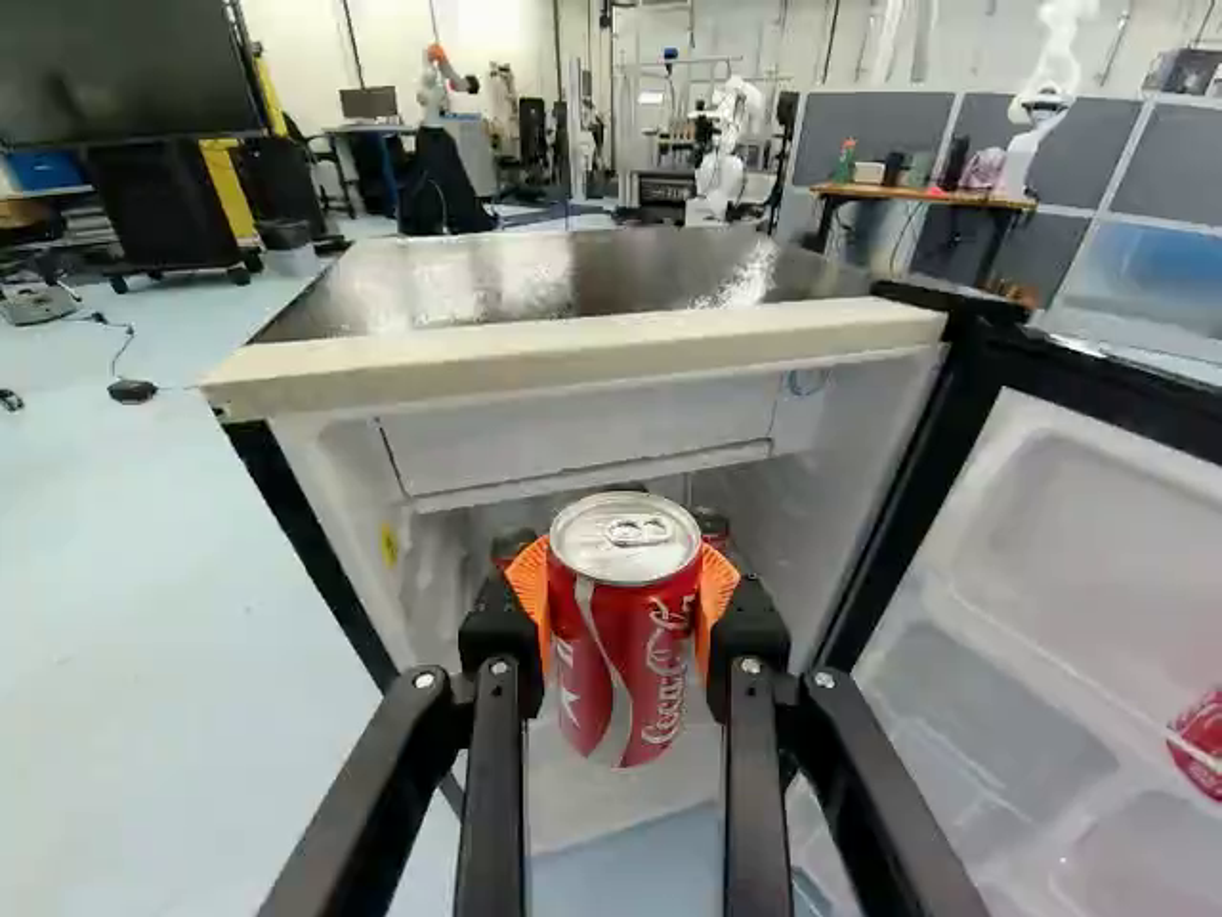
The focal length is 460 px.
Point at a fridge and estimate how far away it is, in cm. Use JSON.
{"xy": [969, 501], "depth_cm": 28.3}
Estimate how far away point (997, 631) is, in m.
0.30
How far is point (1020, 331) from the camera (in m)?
0.28
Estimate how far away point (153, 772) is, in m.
0.78
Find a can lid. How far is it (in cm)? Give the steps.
Pixel: (617, 535)
Endpoints: (550, 537), (699, 537)
Size in pixels = 699 − 550 = 149 px
Physical size ≈ 5.1 cm
Depth = focal length × physical size ÷ size in pixels = 460 × 5.1 ÷ 149 = 15.7 cm
